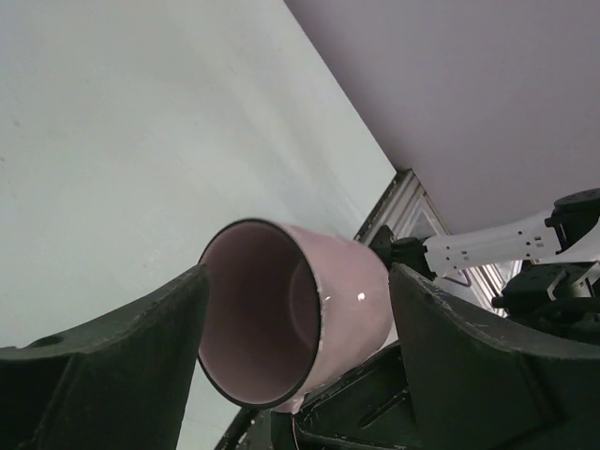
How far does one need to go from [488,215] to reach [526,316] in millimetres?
684

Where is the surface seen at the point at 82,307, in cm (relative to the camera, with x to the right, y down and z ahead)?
(-25.5, 9.1, 41.8)

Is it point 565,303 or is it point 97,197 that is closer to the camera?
point 565,303

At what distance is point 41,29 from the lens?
0.455 m

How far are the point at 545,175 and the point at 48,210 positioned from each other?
0.888m

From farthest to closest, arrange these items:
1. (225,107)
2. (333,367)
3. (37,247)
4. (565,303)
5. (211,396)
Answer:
(225,107) → (211,396) → (37,247) → (565,303) → (333,367)

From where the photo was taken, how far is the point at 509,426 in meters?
0.067

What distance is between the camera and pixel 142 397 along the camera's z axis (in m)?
0.087

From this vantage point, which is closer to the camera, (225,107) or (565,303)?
(565,303)

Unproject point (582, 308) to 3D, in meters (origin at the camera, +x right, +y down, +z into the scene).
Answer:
(0.206, 0.060, 0.268)

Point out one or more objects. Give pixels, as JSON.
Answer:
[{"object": "pink mug", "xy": [347, 300]}]

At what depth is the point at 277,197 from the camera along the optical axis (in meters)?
0.639

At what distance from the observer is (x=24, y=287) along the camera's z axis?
0.389m

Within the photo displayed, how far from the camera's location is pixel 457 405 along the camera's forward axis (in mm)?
84

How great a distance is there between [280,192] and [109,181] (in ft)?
0.905

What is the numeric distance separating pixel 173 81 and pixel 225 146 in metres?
0.123

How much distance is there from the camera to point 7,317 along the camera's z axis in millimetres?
375

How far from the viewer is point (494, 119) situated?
755 millimetres
